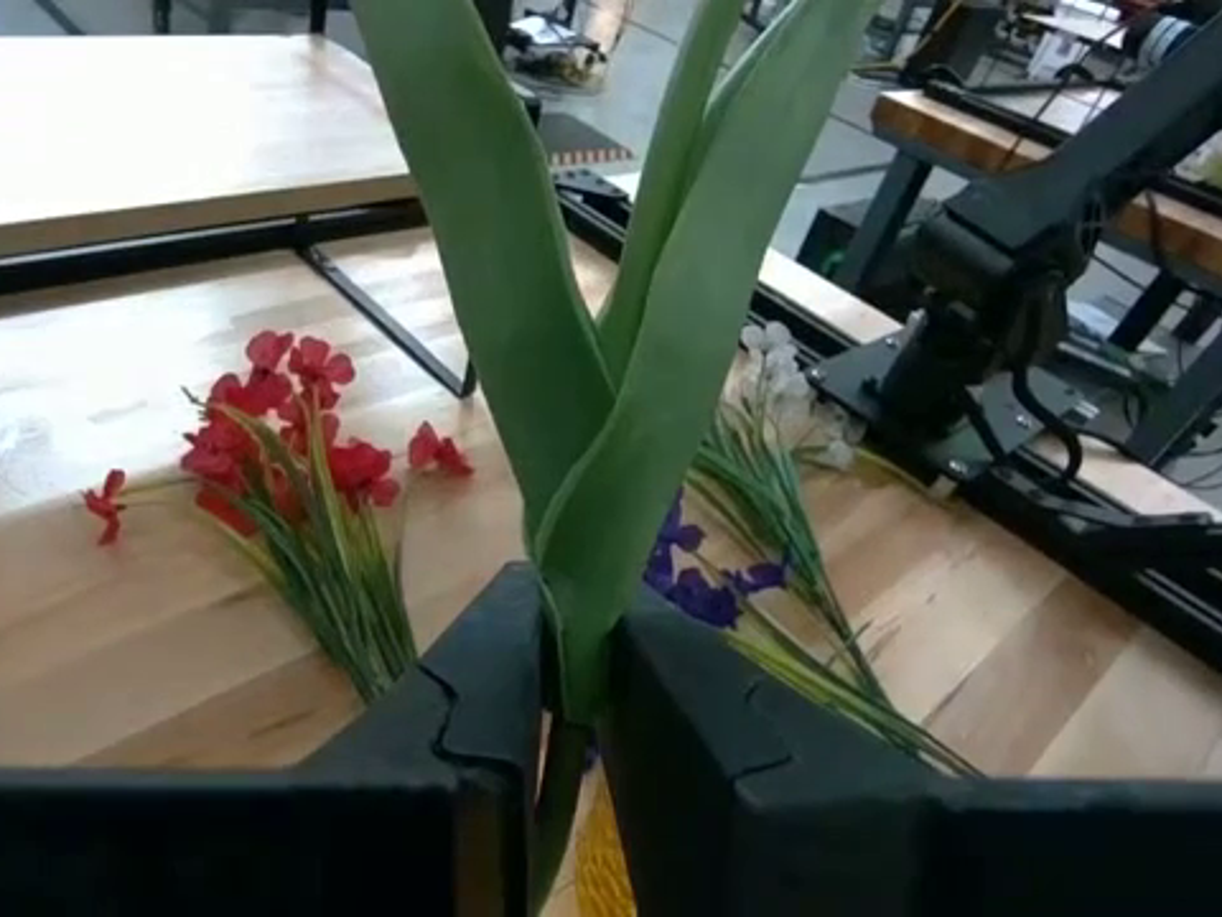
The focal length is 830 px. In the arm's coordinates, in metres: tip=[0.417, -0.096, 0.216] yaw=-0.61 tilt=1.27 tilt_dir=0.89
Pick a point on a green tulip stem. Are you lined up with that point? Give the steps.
Green tulip stem: at (660, 383)
Spot straight below the gripper: (575, 608)
Error right in the picture ≈ 0.001 m
Error up in the picture ≈ 0.008 m
Picture right, in the arm's axes = (cos(yaw), sin(yaw)) = (cos(-0.61), sin(-0.61)) = (0.820, -0.573)
Picture up, in the arm's axes = (-sin(yaw), cos(yaw)) = (0.573, 0.820)
Move = error right × picture right + error up × picture up = 0.001 × (0.820, -0.573) + 0.008 × (0.573, 0.820) = (0.005, 0.006) m
Target = tip + move = (0.417, -0.096) + (0.005, 0.006) = (0.422, -0.090) m
Distance to move = √(0.005² + 0.006²) = 0.008 m
Lined up (within 0.02 m)? 0.008 < 0.02, so yes
